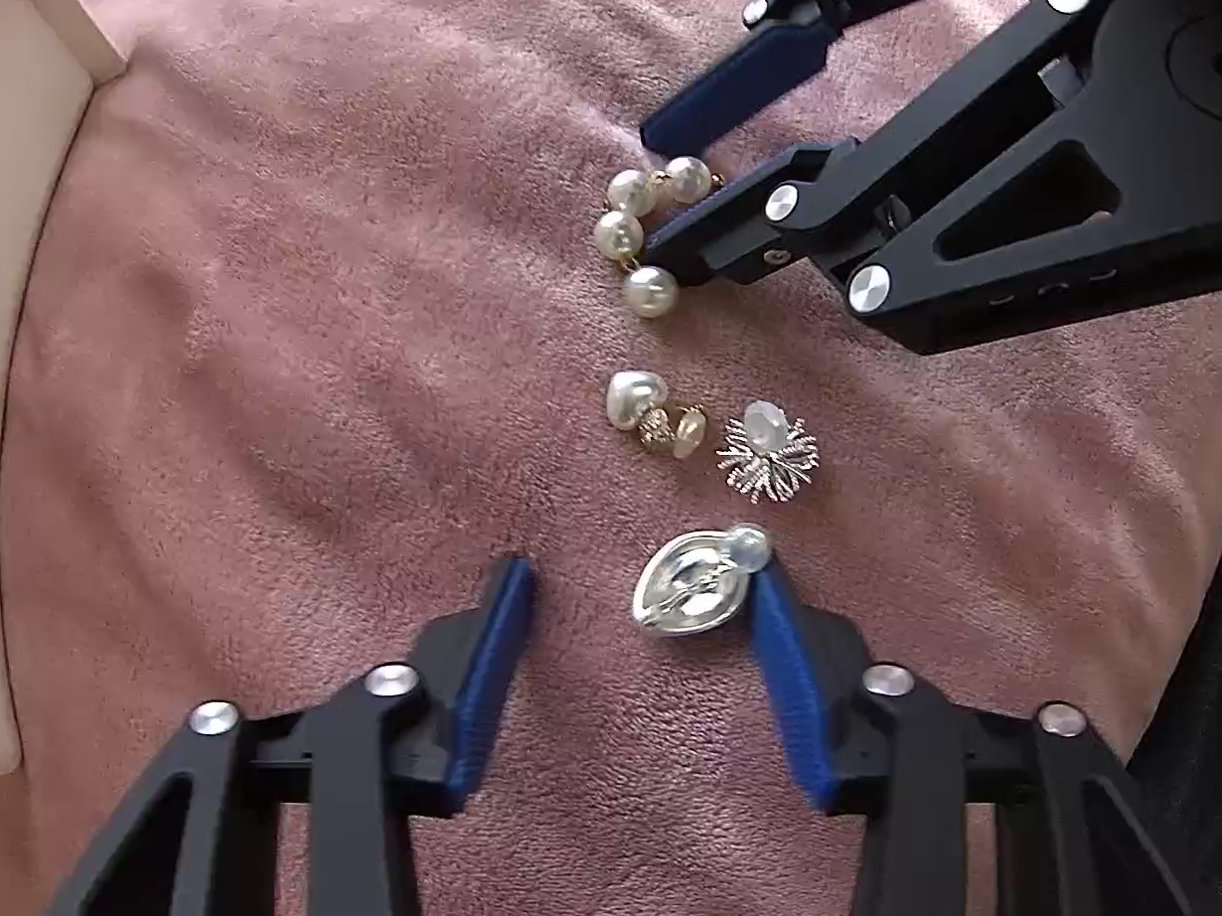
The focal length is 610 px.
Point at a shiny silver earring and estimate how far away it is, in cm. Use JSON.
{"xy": [689, 596], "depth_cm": 11.2}
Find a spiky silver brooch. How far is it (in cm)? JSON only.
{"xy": [769, 460], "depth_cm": 12.3}
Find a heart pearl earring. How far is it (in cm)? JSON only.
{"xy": [655, 410], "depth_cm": 12.5}
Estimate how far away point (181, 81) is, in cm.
15.5
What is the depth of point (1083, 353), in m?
0.123
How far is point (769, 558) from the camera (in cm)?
11.4
